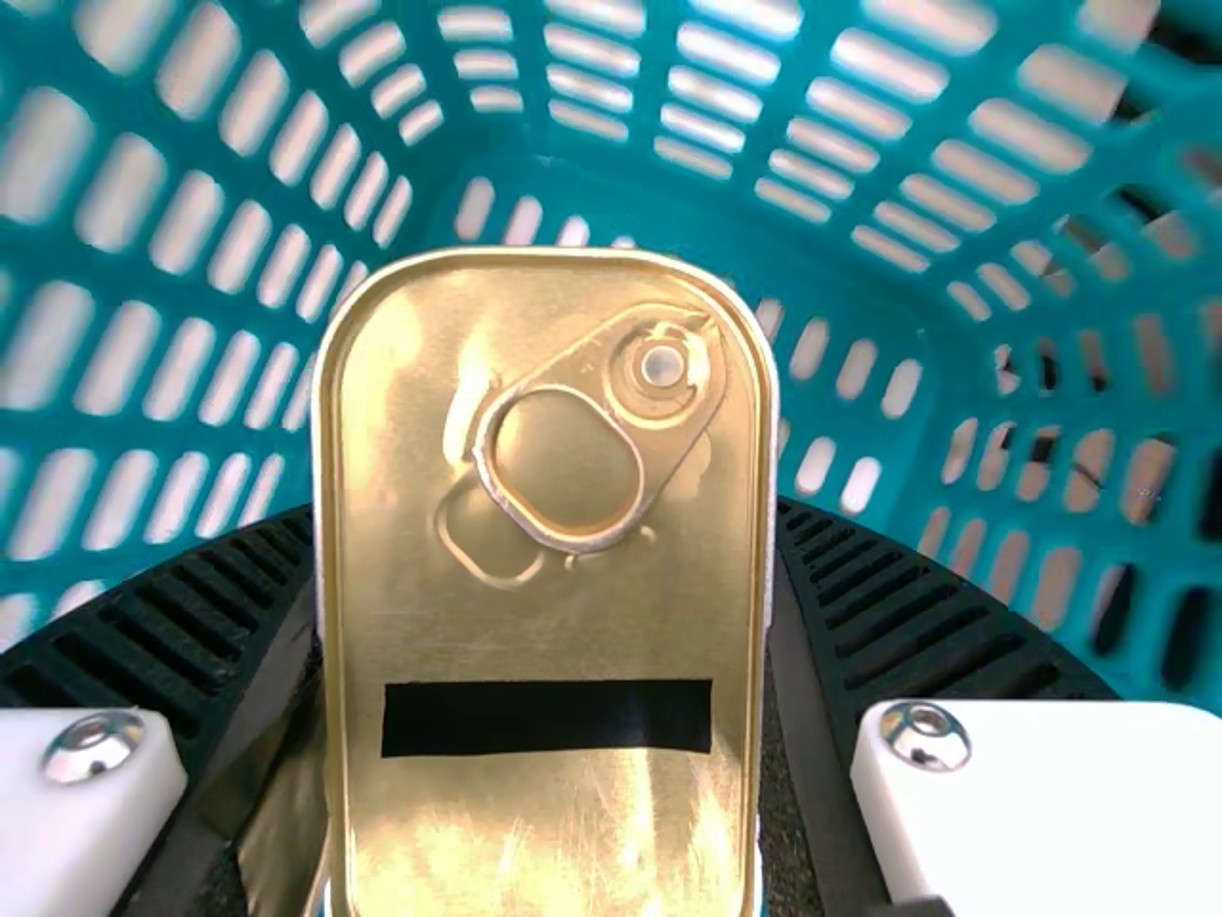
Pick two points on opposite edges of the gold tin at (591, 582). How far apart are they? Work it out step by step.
Real span ≈ 5.6 cm
Endpoints: (321, 582), (768, 582)
Apparent span = 768 − 321 = 447 px
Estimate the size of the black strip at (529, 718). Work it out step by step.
Real span ≈ 4.1 cm
Endpoints: (384, 720), (710, 716)
Apparent span = √((710 − 384)² + (720 − 716)²) = 326 px
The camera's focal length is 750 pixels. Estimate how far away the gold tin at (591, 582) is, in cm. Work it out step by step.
Depth = focal length × real span / apparent span = 750 × 5.6 / 447 = 9.4 cm
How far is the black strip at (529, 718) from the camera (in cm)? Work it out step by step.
Depth = focal length × real span / apparent span = 750 × 4.1 / 326 = 9.4 cm
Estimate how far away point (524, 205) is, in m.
0.26
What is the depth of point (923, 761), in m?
0.07
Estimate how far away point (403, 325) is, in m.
0.09
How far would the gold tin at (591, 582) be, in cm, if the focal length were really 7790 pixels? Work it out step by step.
Depth = focal length × real span / apparent span = 7790 × 5.6 / 447 = 97.6 cm
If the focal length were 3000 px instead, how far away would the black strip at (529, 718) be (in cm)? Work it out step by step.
Depth = focal length × real span / apparent span = 3000 × 4.1 / 326 = 37.7 cm
